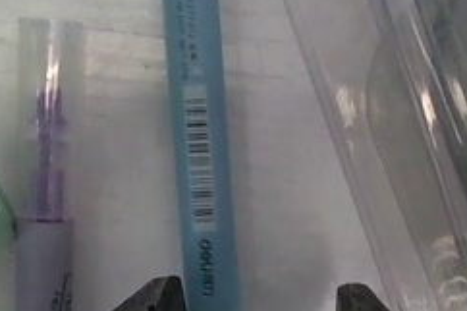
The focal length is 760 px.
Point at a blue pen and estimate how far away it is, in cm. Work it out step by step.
Location: (199, 70)
Endpoints: (166, 67), (222, 63)
Size in pixels = √((222 − 166)² + (67 − 63)²) = 56 px
True size ≈ 1.1 cm
Depth = focal length × true size ÷ size in pixels = 760 × 1.1 ÷ 56 = 14.9 cm
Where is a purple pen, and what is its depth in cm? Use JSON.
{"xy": [45, 196], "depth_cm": 14.8}
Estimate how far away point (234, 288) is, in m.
0.158
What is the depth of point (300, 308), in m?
0.166
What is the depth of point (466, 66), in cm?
16.7
